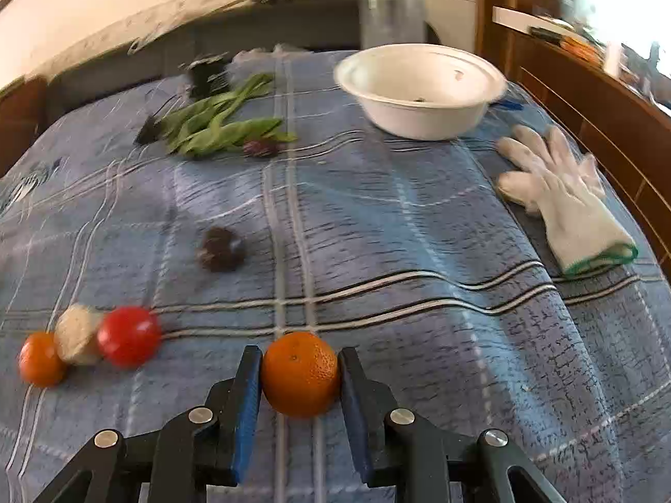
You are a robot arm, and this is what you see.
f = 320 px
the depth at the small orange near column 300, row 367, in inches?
about 4.0 inches
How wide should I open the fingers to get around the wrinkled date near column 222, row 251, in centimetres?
about 2.5 centimetres
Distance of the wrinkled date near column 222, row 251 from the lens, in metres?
about 0.163 metres
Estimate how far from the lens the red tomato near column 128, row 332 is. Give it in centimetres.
about 12.7 centimetres
